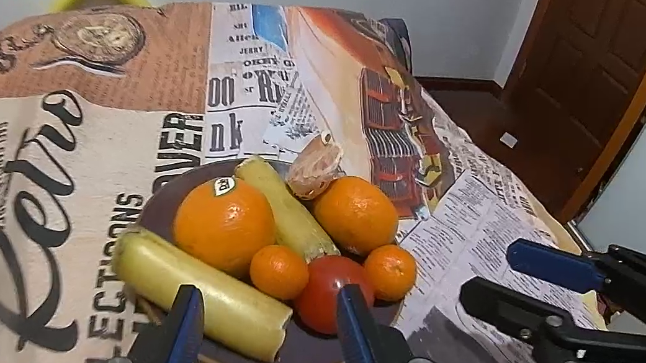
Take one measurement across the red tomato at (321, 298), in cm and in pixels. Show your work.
True span ~ 4.7 cm
Opposite edges: (299, 317), (361, 267)
Span in the image = sqrt((361 - 299)**2 + (317 - 267)**2) = 80 px
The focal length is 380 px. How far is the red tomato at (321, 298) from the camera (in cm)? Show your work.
Depth = focal length * true span / span in the image = 380 * 4.7 / 80 = 22.3 cm
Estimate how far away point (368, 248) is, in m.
0.257
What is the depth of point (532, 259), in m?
0.168
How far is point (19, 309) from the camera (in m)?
0.210
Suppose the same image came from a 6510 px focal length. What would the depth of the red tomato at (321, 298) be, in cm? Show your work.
Depth = focal length * true span / span in the image = 6510 * 4.7 / 80 = 382.5 cm
